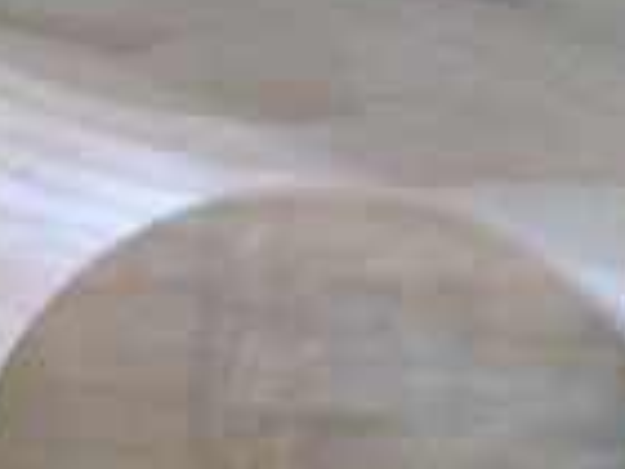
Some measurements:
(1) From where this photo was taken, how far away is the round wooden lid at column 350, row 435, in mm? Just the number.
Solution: 97
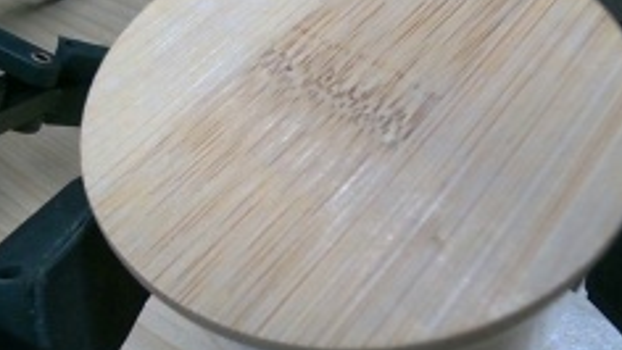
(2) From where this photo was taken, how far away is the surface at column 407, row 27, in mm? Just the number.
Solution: 74
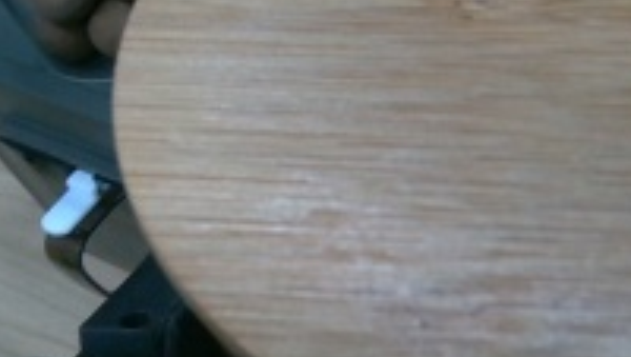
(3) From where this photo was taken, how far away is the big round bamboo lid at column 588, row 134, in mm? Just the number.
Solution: 62
